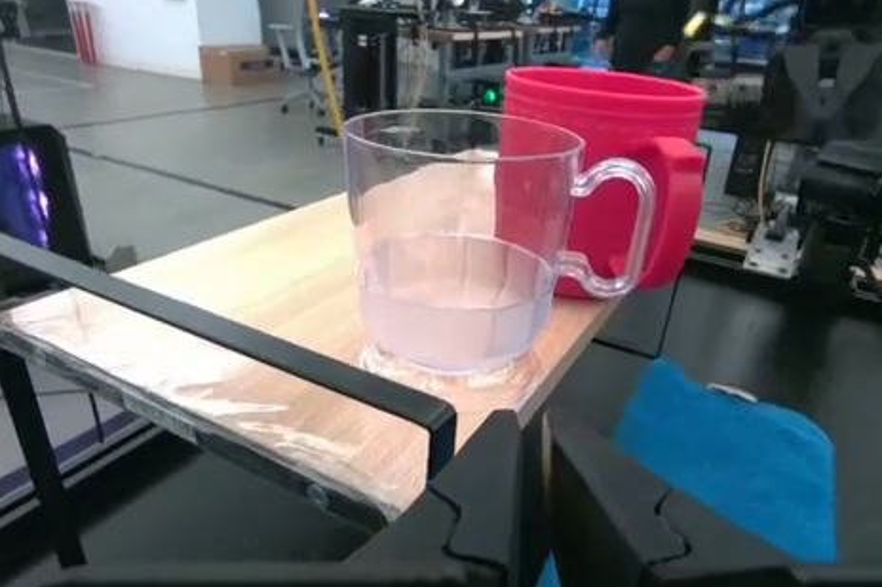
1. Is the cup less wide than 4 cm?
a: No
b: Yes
a
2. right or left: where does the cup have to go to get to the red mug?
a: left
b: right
b
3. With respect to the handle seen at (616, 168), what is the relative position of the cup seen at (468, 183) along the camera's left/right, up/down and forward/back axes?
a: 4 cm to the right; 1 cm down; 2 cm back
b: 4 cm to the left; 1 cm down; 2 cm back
b
